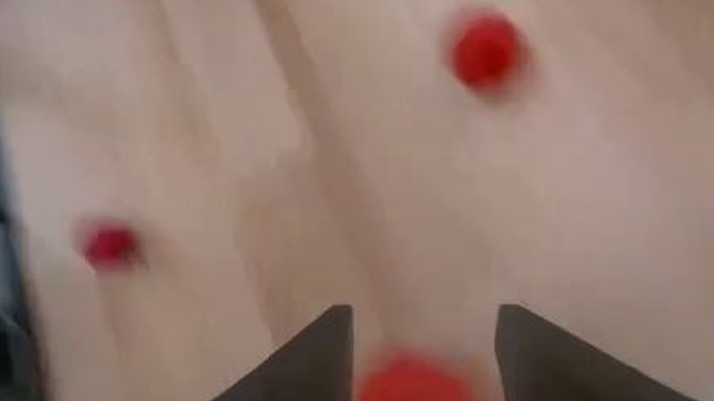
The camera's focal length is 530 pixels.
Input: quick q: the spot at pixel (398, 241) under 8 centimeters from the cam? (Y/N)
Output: N
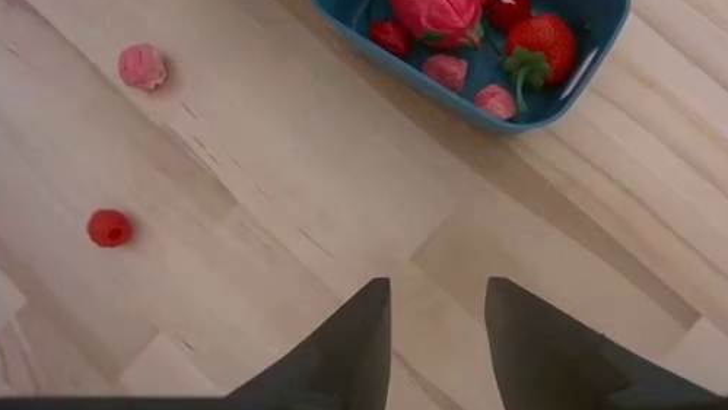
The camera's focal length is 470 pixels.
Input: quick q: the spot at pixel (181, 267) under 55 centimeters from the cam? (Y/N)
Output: Y
